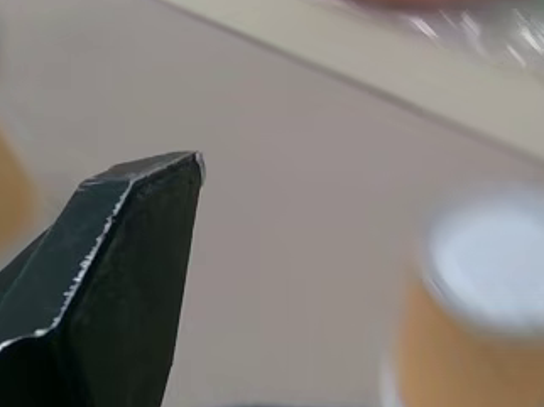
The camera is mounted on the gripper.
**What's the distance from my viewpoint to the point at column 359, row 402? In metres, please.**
0.253 m

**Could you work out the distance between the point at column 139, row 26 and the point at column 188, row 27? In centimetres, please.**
3.6 cm

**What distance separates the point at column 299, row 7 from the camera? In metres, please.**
0.464 m

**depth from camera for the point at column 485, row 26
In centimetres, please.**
41.0 cm

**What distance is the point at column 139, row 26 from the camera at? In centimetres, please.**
47.6 cm

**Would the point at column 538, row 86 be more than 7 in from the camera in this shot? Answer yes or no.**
Yes

